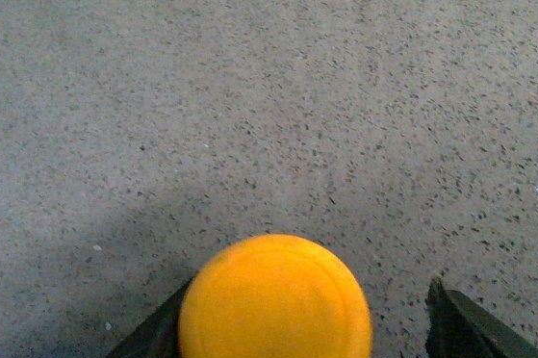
Right now, the cap at x=274, y=329 is 1.2 inches from the gripper tips.
